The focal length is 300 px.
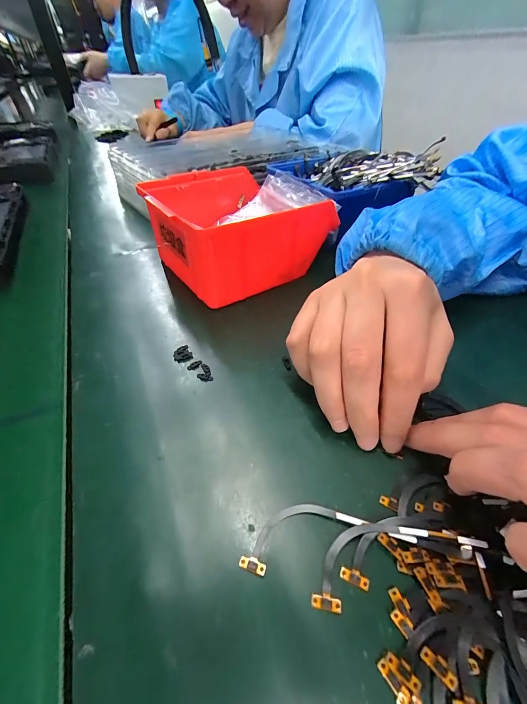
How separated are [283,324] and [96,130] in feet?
2.498

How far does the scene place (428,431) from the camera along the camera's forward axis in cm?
14.5

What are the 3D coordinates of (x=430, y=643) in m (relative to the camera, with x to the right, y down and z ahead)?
(0.056, 0.097, 0.101)

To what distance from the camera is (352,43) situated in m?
0.468

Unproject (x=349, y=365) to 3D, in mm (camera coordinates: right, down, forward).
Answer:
(40, 7, 141)

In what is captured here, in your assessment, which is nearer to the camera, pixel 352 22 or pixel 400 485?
pixel 400 485

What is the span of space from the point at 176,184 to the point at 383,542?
30.7 cm

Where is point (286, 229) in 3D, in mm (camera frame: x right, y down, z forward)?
(17, -93, 229)

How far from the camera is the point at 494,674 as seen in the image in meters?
0.096

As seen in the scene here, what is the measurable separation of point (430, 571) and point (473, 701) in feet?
0.106

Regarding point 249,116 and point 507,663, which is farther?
point 249,116

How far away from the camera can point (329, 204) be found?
0.777ft

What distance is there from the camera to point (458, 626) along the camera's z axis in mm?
103

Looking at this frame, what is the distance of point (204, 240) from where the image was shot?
0.657ft

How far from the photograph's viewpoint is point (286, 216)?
0.724ft

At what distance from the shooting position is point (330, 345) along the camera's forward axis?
0.145m

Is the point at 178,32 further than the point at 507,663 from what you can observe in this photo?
Yes

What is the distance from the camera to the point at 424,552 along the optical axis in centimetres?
11.9

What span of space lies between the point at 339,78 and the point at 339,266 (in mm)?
434

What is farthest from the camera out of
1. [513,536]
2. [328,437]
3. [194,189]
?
[194,189]

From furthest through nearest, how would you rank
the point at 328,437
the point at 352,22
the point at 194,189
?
the point at 352,22 > the point at 194,189 > the point at 328,437

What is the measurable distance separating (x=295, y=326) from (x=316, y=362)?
34mm

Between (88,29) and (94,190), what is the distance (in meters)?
1.584
